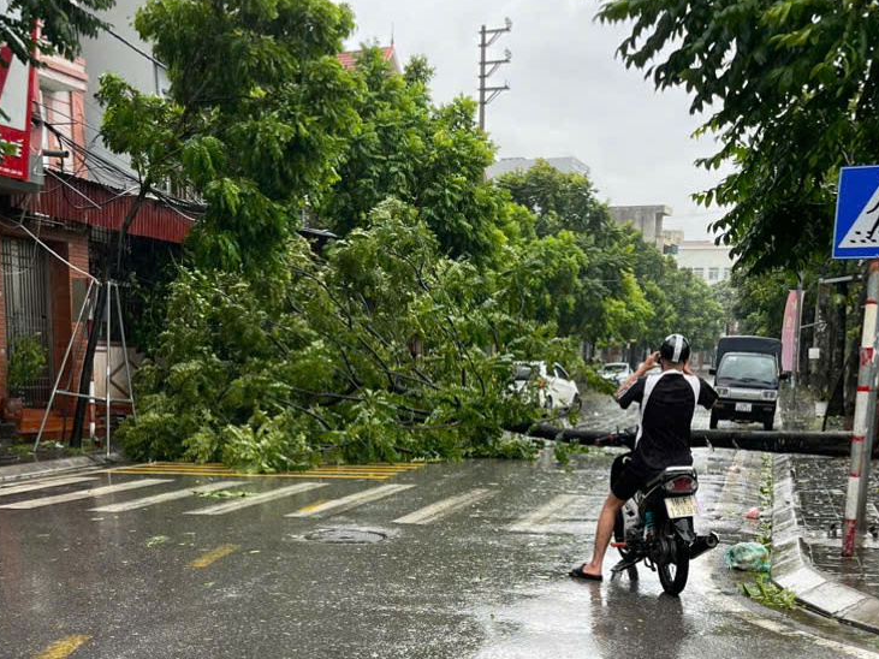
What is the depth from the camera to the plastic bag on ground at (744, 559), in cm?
734.4
